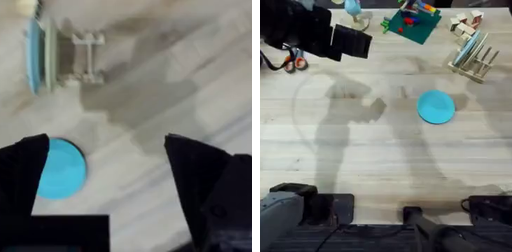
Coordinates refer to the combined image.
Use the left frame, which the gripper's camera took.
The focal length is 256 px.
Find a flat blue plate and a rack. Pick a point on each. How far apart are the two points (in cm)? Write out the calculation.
Flat blue plate: at (61, 168), depth ≈ 46.5 cm
Rack: at (84, 59), depth ≈ 43.8 cm
Offset in the image plane ≈ 19.7 cm
Depth offset = 46.5 - 43.8 = 2.7 cm
Straight-line distance = √(offset in the image plane² + depth offset²) = √(19.7² + 2.7²) = 19.9 cm
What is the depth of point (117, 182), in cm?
47.1
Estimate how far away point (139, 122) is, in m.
0.452
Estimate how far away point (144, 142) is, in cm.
45.7
